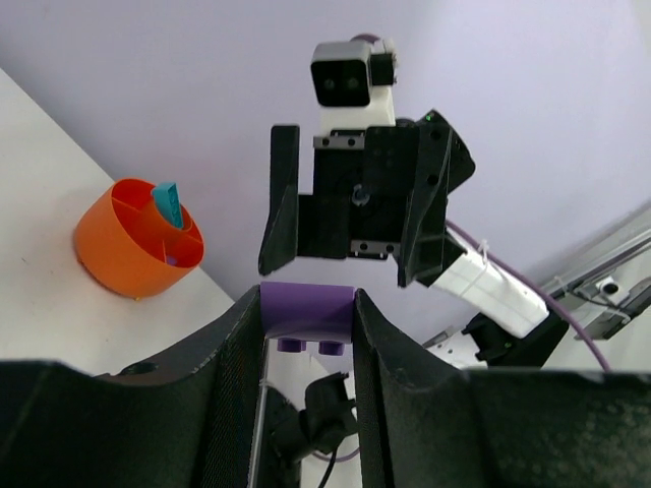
Would the point at [512, 169] be more than 32 cm from the camera in this shot?
yes
What is the distance between the camera and the point at [291, 86] (centimetres)?
65.9 cm
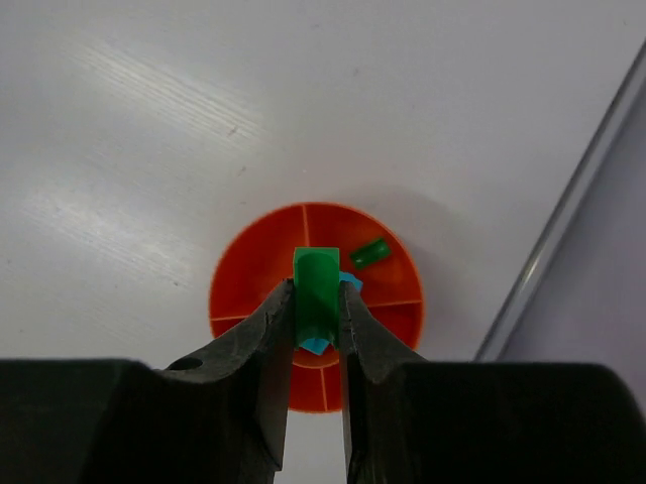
Would the point at [378, 144] be more than 50 cm from the camera in this shot?
no
What is the distance between the camera and the point at [314, 457] (centimetres)?
6.9 cm
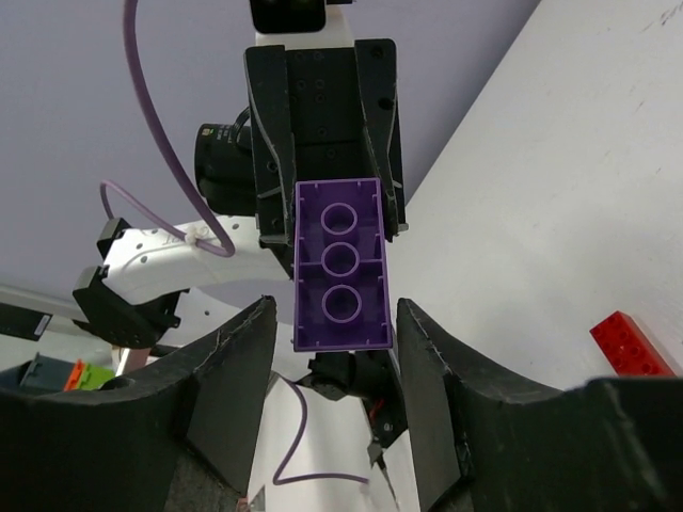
Would the point at [616, 156] be more than 70 cm from the camera in this shot?
no
What is the distance between the camera and the point at [428, 69] (centimetres)?
71.2 cm
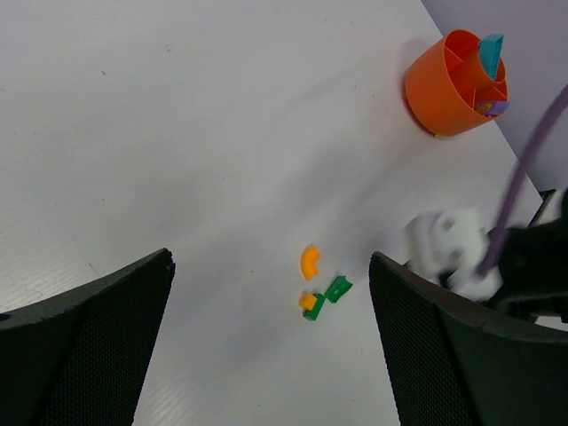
Would the point at [226, 286] be more than 21 cm from the camera in this shot?
yes
What is the distance between the camera and the point at [183, 107] (centimetres)?
40.1 cm
